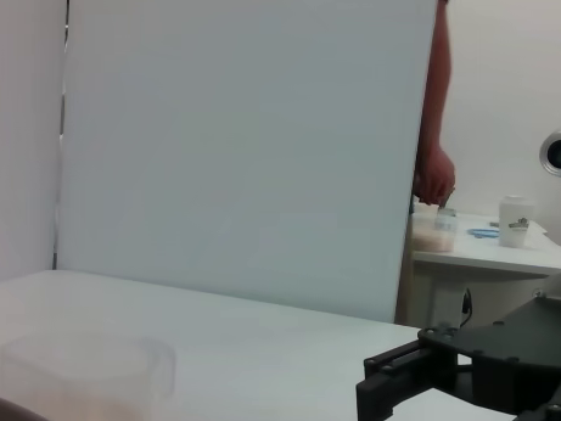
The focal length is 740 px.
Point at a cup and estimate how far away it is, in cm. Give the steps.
Position in the image: (517, 211)
Edge pixels: (499, 222), (529, 222)
Size in the image = 529 - 499 = 30 px
Physical size ~ 6.8 cm
Depth = focal length * physical size / size in the image = 740 * 6.8 / 30 = 167.7 cm
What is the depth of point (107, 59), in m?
0.823
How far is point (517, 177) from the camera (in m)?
2.500
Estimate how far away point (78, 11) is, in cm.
82.5
